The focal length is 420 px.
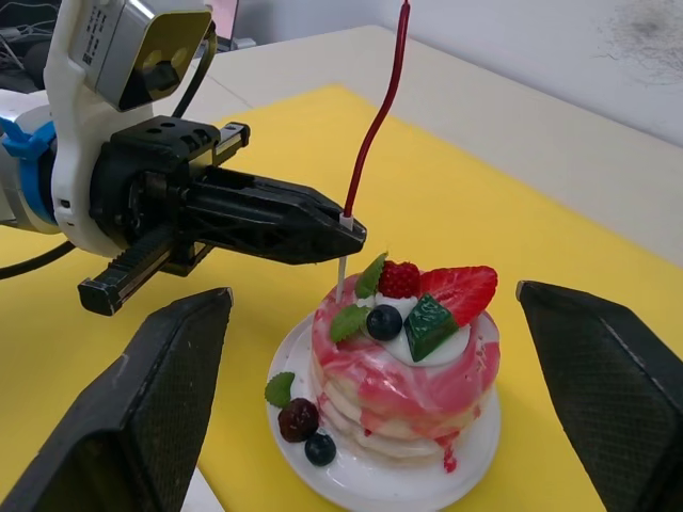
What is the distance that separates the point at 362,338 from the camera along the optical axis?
6.58 inches

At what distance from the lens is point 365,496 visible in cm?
18.5

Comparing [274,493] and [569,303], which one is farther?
[274,493]

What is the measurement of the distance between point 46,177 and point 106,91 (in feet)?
0.171

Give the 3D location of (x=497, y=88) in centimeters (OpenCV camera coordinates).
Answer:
(22.3, -24.5, 60.2)

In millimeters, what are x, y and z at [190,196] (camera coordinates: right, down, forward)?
(-59, -24, 162)

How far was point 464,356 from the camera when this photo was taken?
0.160 metres

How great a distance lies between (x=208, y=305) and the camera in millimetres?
85

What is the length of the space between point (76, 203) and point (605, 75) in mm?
629

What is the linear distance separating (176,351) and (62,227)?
0.418 ft

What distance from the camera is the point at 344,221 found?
16.2 cm

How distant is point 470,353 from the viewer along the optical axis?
161mm

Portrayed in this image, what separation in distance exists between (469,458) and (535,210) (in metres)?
0.251

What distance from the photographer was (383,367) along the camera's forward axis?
0.161 metres

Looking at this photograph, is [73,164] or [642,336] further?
[73,164]

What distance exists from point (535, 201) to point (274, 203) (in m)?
0.303

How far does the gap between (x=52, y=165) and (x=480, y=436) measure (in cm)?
22.0

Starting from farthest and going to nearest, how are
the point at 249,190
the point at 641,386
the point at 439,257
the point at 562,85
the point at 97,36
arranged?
1. the point at 562,85
2. the point at 439,257
3. the point at 249,190
4. the point at 97,36
5. the point at 641,386

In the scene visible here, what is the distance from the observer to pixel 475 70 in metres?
0.648

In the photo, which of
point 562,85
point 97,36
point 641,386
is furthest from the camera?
point 562,85

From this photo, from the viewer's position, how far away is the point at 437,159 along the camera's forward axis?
1.384 feet

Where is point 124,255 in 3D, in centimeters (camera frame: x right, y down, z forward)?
(-7.8, -0.1, 15.0)

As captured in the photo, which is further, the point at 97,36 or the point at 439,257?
the point at 439,257
